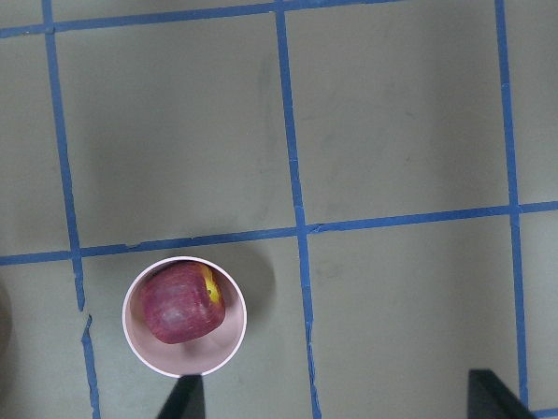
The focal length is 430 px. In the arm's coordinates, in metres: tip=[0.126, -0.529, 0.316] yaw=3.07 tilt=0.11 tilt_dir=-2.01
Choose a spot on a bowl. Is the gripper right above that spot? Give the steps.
Bowl: at (204, 354)
Where the gripper would land: (304, 278)
Gap right in the image ≈ -0.106 m
Gap up in the image ≈ -0.075 m
Image right, in the arm's axes = (cos(yaw), sin(yaw)) = (cos(3.07), sin(3.07)) = (-0.997, 0.072)
Image up, in the arm's axes = (-sin(yaw), cos(yaw)) = (-0.072, -0.997)
Move = gap right × image right + gap up × image up = -0.106 × (-0.997, 0.072) + (-0.075) × (-0.072, -0.997) = (0.111, 0.067) m
New position = tip + move = (0.126, -0.529) + (0.111, 0.067) = (0.237, -0.462) m
Distance to move = √(0.111² + 0.067²) = 0.130 m
Lined up (within 0.02 m)? 0.130 ≥ 0.02, so no
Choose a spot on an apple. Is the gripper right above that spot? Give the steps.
Apple: at (181, 296)
Where the gripper would land: (304, 278)
Gap right in the image ≈ -0.117 m
Gap up in the image ≈ -0.006 m
Image right, in the arm's axes = (cos(yaw), sin(yaw)) = (cos(3.07), sin(3.07)) = (-0.997, 0.072)
Image up, in the arm's axes = (-sin(yaw), cos(yaw)) = (-0.072, -0.997)
Move = gap right × image right + gap up × image up = -0.117 × (-0.997, 0.072) + (-0.006) × (-0.072, -0.997) = (0.117, -0.002) m
New position = tip + move = (0.126, -0.529) + (0.117, -0.002) = (0.243, -0.531) m
Distance to move = √(0.117² + (-0.002)²) = 0.117 m
Lined up (within 0.02 m)? 0.117 ≥ 0.02, so no
